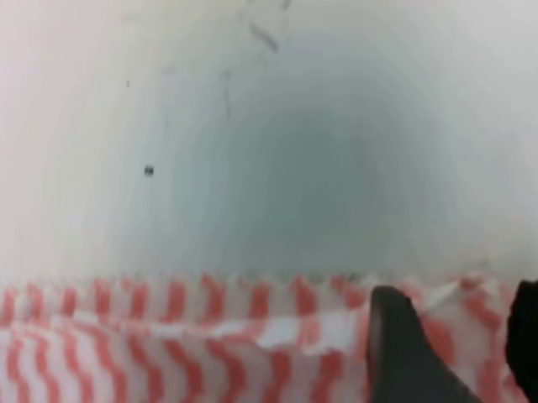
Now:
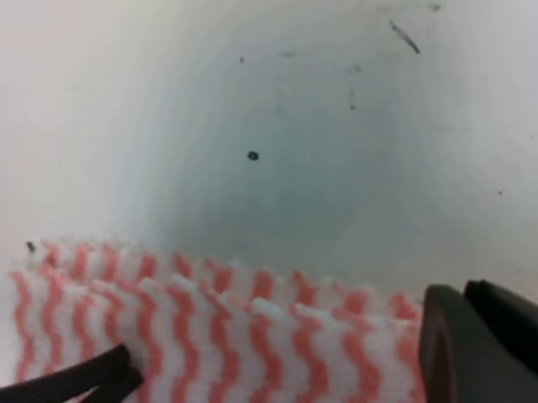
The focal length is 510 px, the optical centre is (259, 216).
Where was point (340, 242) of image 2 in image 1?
[235, 235]
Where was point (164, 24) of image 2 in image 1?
[56, 68]
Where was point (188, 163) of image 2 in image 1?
[92, 189]
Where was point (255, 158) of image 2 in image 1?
[151, 172]
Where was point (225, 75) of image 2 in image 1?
[115, 102]
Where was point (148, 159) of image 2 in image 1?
[56, 193]
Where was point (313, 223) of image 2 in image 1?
[210, 222]
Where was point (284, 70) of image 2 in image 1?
[165, 88]
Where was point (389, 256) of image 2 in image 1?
[280, 239]
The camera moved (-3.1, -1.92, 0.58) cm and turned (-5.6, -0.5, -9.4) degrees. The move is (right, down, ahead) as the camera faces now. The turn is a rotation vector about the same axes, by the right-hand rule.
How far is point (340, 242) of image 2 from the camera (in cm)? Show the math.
Match in image 1: (235, 235)
Lens distortion: small
Without the rotation = (235, 235) rotated by (5.6, 0.5, 9.4) degrees = (241, 182)
Parallax in x = 241 - 340 = -99 px
Pixels from centre = 241 - 259 = -18 px
Depth = (focal length * move right - pixels from centre * move ahead) / parallax = (510 * (-3.1) - (-18) * 0.58) / (-99) = (-1581 - (-10.44)) / (-99) = -1570.56 / (-99) = 15.9 cm
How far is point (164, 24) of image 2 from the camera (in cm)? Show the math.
Match in image 1: (56, 68)
Lens distortion: small
Without the rotation = (56, 68) rotated by (5.6, 0.5, 9.4) degrees = (86, -19)
Parallax in x = 86 - 164 = -78 px
Pixels from centre = 86 - 259 = -173 px
Depth = (focal length * move right - pixels from centre * move ahead) / parallax = (510 * (-3.1) - (-173) * 0.58) / (-78) = (-1581 - (-100.34)) / (-78) = -1480.66 / (-78) = 19.0 cm
